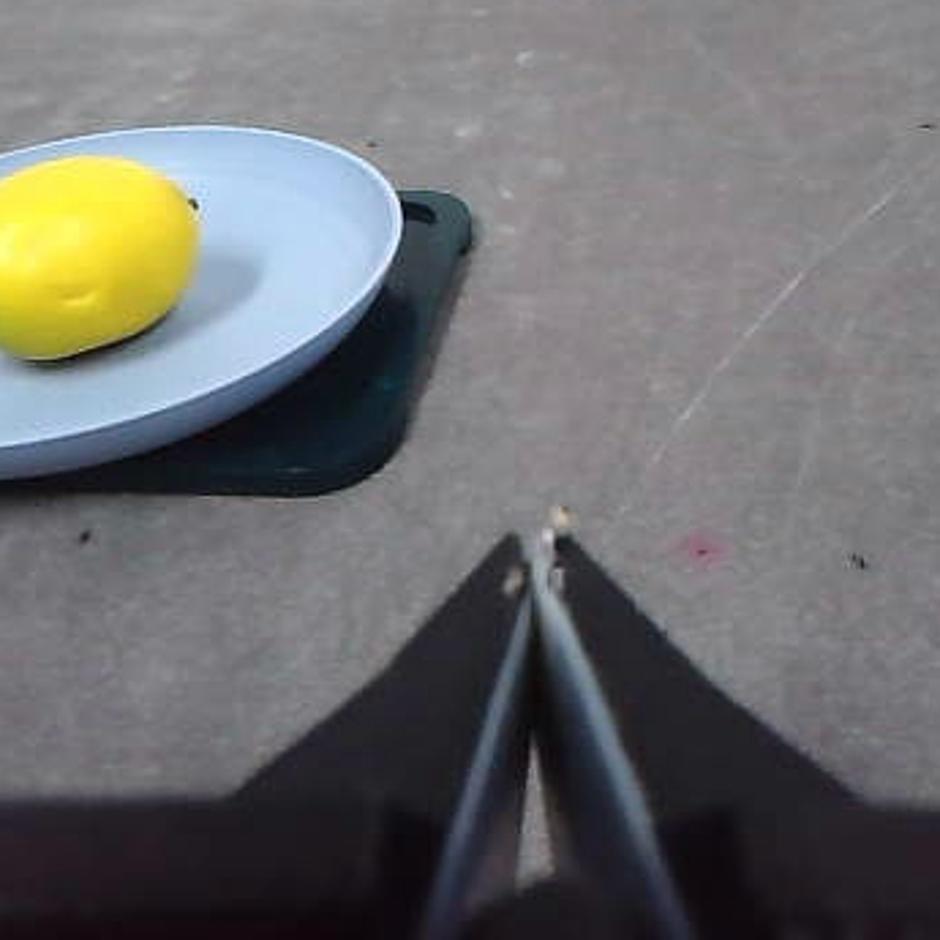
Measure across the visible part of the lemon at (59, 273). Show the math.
Physical size ≈ 5.8 cm
Endpoints: (59, 159), (59, 358)
Apparent size = 358 − 159 = 199 px
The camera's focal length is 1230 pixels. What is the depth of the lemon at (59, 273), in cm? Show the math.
Distance from the camera = focal length × physical size ÷ apparent size = 1230 × 5.8 ÷ 199 = 35.8 cm
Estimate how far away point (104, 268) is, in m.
0.346
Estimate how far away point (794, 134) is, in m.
0.492
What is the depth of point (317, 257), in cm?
40.9
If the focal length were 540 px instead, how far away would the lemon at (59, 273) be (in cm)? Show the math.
Distance from the camera = focal length × physical size ÷ apparent size = 540 × 5.8 ÷ 199 = 15.7 cm
